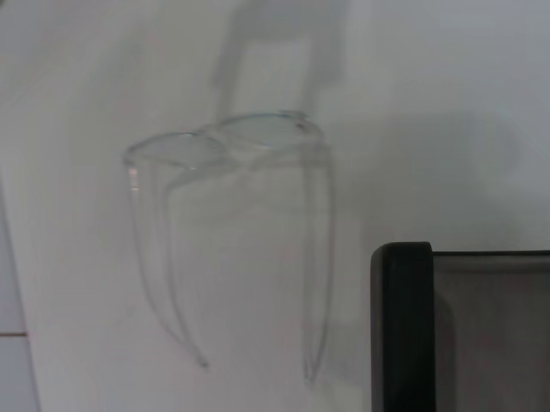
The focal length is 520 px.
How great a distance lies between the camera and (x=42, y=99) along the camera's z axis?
51.2 centimetres

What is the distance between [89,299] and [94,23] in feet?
0.822

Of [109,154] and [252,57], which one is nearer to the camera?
[252,57]

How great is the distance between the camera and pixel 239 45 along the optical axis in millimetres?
366

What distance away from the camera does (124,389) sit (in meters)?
0.376

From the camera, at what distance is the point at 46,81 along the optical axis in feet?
1.686

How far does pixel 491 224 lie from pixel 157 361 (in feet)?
0.768

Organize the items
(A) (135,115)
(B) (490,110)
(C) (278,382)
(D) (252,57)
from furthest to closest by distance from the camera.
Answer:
(A) (135,115), (D) (252,57), (C) (278,382), (B) (490,110)

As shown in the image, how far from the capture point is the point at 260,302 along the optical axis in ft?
1.043

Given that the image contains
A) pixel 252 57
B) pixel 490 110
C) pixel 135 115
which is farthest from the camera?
pixel 135 115

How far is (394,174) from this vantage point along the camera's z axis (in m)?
0.282

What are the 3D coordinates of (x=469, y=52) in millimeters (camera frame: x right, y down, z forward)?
(102, -79, 269)

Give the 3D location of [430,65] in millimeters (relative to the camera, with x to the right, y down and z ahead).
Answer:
(86, -76, 280)

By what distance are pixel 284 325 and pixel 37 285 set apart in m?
0.258

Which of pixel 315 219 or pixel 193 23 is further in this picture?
pixel 193 23

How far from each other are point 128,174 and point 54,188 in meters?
0.100

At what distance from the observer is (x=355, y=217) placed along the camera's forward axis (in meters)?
0.291

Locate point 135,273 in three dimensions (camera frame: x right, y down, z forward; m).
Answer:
(-0.099, 0.048, 0.388)

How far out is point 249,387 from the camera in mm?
313

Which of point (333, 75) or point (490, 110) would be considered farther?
point (333, 75)

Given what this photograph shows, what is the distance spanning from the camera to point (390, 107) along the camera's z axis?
0.949ft

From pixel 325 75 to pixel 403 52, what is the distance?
0.160 ft

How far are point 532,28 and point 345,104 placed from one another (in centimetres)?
10.0
